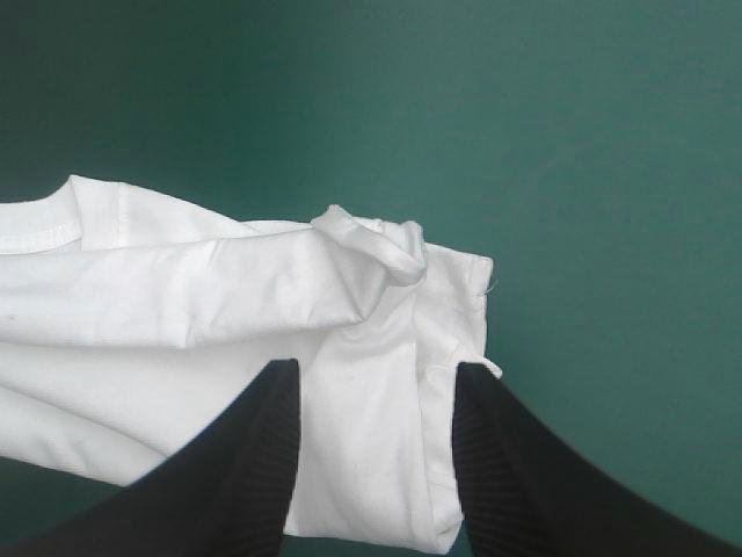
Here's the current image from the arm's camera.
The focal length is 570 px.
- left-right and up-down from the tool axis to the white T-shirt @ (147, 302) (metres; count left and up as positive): (+0.094, -0.031)
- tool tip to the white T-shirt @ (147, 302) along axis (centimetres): 11.4
